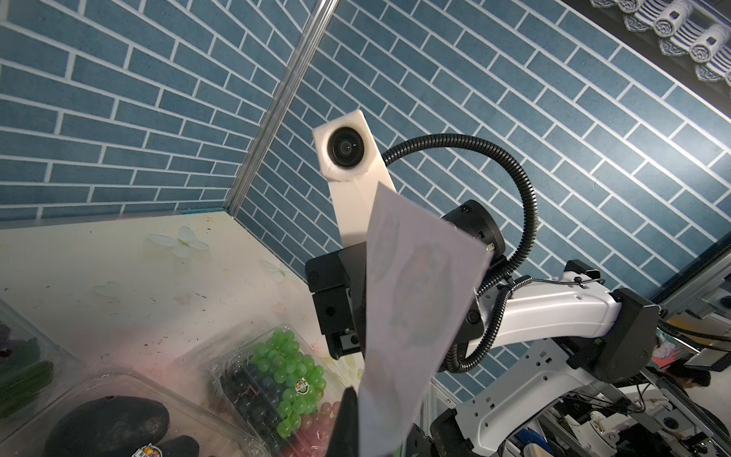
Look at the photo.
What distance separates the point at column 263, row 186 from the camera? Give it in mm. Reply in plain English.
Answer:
The range from the camera to the point at column 263, row 186 is 760 mm.
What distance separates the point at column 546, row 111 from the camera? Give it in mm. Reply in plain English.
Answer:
The range from the camera to the point at column 546, row 111 is 529 mm.
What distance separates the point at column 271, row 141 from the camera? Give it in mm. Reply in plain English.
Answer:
The range from the camera to the point at column 271, row 141 is 719 mm.
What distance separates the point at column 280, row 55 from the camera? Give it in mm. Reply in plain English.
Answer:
The range from the camera to the point at column 280, row 55 is 602 mm.
